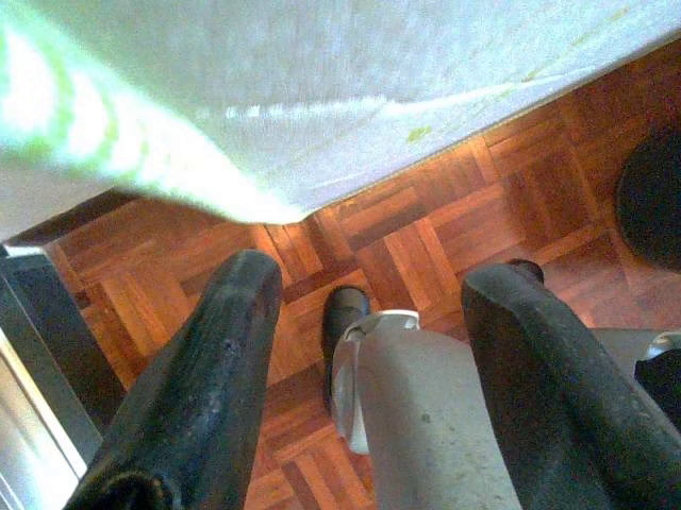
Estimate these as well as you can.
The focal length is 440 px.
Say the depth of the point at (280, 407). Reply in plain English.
About 67.2 centimetres from the camera.

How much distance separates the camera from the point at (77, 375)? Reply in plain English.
Its depth is about 58.0 centimetres.

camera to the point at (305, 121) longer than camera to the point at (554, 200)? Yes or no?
No.

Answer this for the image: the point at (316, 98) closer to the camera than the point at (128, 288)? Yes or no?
Yes.

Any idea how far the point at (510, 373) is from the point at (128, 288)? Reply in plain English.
They're about 65.8 centimetres apart.

